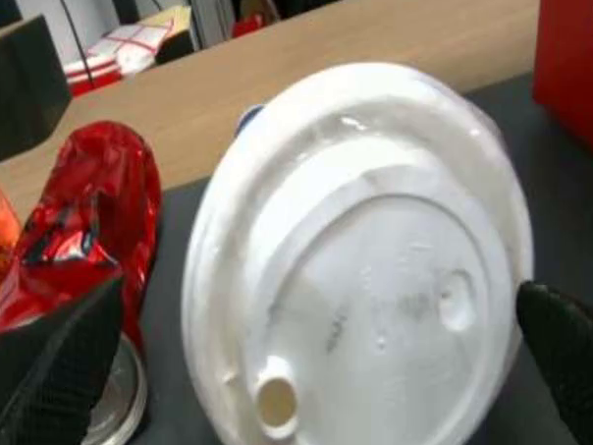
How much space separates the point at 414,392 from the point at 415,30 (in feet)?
1.039

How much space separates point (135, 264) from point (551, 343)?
184mm

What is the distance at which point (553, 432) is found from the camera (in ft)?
0.453

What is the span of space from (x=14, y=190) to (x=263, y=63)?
0.231 metres

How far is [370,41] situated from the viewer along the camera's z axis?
1.314ft

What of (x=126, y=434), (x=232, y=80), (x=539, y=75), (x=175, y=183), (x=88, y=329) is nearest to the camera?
(x=88, y=329)

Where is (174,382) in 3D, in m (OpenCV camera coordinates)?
(-0.050, 0.050, 0.191)

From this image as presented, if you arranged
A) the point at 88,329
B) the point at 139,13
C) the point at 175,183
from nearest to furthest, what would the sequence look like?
the point at 88,329, the point at 175,183, the point at 139,13

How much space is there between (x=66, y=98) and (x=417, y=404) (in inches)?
20.16

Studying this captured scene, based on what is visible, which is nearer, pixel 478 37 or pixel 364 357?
pixel 364 357

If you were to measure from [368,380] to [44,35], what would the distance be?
0.503 meters

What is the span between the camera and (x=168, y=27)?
1.052 meters

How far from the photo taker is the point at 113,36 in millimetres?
1066

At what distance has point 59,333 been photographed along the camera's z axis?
9.3 cm

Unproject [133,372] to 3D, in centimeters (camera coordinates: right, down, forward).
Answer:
(-6.3, 4.3, 17.8)

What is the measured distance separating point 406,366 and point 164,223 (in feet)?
0.668

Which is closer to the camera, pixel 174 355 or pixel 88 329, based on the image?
pixel 88 329

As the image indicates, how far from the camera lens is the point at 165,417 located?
180 millimetres

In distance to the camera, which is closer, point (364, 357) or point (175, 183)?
point (364, 357)

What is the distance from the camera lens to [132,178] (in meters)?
0.243

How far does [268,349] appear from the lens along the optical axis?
0.352 feet

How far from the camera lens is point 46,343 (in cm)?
9.0

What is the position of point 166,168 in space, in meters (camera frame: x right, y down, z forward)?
(-0.093, -0.028, 0.339)
